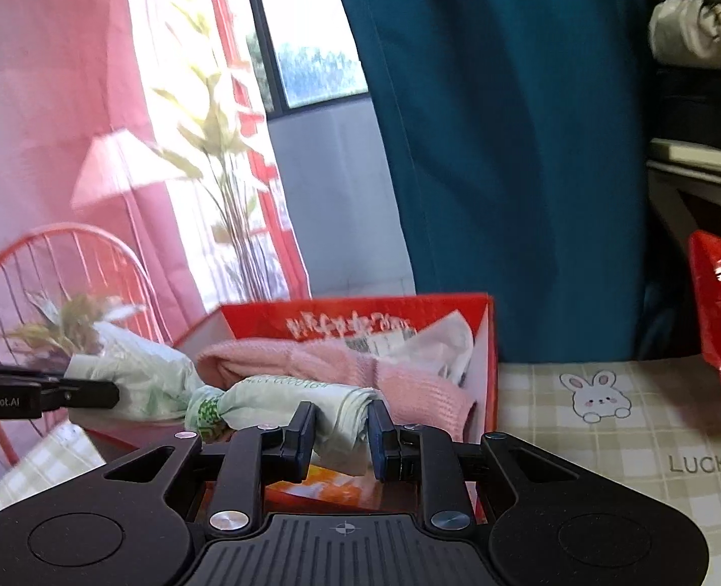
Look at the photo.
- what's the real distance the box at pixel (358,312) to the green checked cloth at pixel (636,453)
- 0.31 m
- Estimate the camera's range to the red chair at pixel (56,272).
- 0.47 m
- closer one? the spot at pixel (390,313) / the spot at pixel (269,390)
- The spot at pixel (269,390)
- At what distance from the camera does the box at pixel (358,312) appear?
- 0.36 m
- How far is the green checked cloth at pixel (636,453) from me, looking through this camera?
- 0.25 m
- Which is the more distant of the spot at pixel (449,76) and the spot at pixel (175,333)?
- The spot at pixel (175,333)
